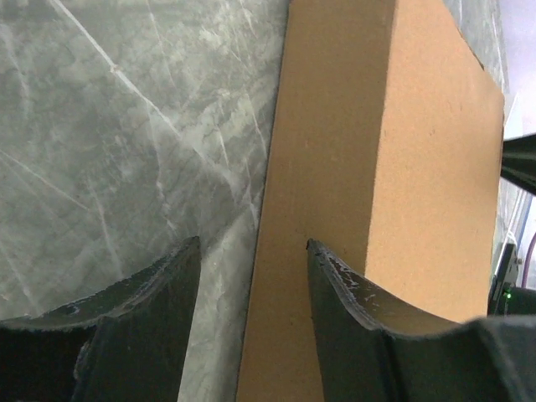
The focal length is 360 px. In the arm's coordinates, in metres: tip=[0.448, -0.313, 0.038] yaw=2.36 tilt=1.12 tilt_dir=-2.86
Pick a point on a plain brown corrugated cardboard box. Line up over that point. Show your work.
Plain brown corrugated cardboard box: pixel (383, 173)
Spot straight below the gripper: (221, 242)
Offset right in the image ≈ 0.035 m
Offset up in the image ≈ 0.030 m
Image right, in the arm's axes = (cos(yaw), sin(yaw)) = (cos(2.36), sin(2.36)) = (-0.710, 0.704)
Image up, in the arm's axes = (-sin(yaw), cos(yaw)) = (-0.704, -0.710)
Move = offset right * image right + offset up * image up = 0.035 * (-0.710, 0.704) + 0.030 * (-0.704, -0.710) = (-0.046, 0.003) m
New position = tip + move = (0.448, -0.313) + (-0.046, 0.003) = (0.402, -0.310) m
Distance to move = sqrt((-0.046)^2 + 0.003^2) = 0.046 m
Already lined up (within 0.02 m)? 0.046 >= 0.02, so no
